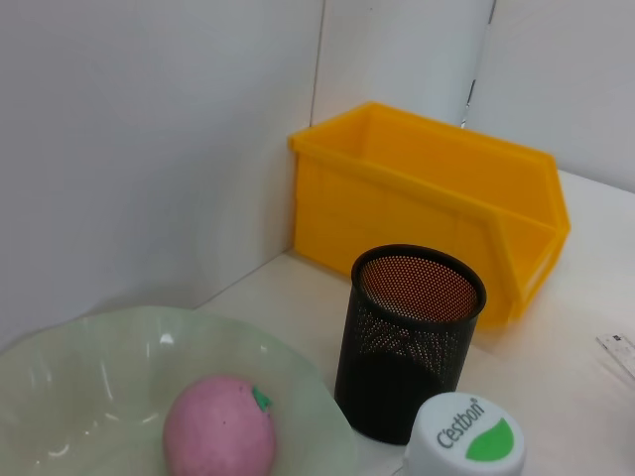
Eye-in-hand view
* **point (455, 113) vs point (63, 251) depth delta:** 48.7 cm
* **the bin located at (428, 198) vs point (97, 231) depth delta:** 8.1 cm
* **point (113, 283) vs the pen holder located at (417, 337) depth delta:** 5.9 cm
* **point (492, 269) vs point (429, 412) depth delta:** 26.9 cm
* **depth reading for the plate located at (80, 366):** 36.8 cm
